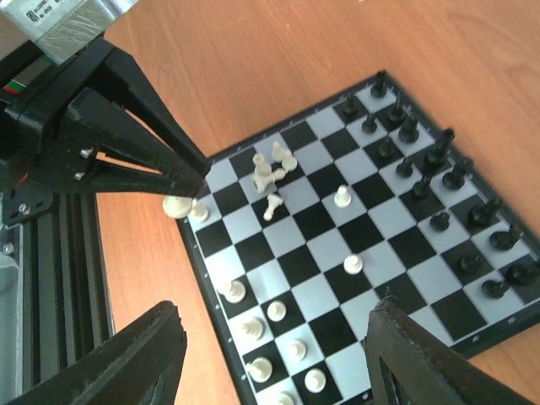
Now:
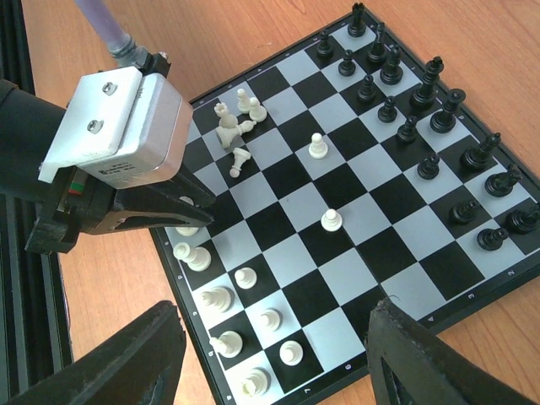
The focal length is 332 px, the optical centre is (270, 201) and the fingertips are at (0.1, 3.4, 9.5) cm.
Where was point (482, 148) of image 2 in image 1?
[487, 208]
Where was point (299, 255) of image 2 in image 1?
[323, 293]
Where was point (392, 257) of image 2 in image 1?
[406, 300]
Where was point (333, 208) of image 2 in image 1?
[355, 253]
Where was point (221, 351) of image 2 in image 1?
[253, 376]
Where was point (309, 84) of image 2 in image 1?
[335, 139]
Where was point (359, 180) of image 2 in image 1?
[377, 229]
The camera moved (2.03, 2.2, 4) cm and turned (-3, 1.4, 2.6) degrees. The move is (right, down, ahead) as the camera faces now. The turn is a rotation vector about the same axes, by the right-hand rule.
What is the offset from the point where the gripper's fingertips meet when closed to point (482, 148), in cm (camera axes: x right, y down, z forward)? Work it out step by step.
Match in image 1: (487, 208)
Lens distortion: small
With the camera's turn undone = (487, 208) rotated by (3, -1.4, -2.6) degrees = (476, 181)
Disparity in y = 181 - 148 = 33 px
Pixels from centre = 181 - 201 = -20 px
Depth = (focal length × move down - pixels from centre × move ahead) / disparity = (332 × 2.2 - (-20) × 4) / 33 = (730.4 - (-80)) / 33 = 810.4 / 33 = 24.6 cm
Right of the camera ≈ 15.9 cm
Down from the camera ≈ -4.0 cm
Offset = (right, down, depth) - fingertips = (15.9, -4.0, 24.6) - (0.1, 3.4, 9.5) = (15.8, -7.4, 15.1) cm
Between the fingers? no
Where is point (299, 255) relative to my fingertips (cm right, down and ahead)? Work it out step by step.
Match in image 1: (323, 293)
Lens distortion: small
With the camera's turn undone = (323, 293) rotated by (3, -1.4, -2.6) degrees = (318, 272)
Disparity in x = 318 - 299 = 19 px
Pixels from centre = 318 - 270 = 48 px
Depth = (focal length × move right - pixels from centre × move ahead) / disparity = (332 × 2.03 - 48 × 4) / 19 = (673.96 - 192) / 19 = 481.96 / 19 = 25.4 cm
Right of the camera = (x - centre x) × depth / focal length = (299 - 270) × 25.4 / 332 = 2.2 cm
Down from the camera = (y - centre y) × depth / focal length = (255 - 201) × 25.4 / 332 = 4.1 cm
Offset = (right, down, depth) - fingertips = (2.2, 4.1, 25.4) - (0.1, 3.4, 9.5) = (2.1, 0.7, 15.9) cm
Between the fingers? no
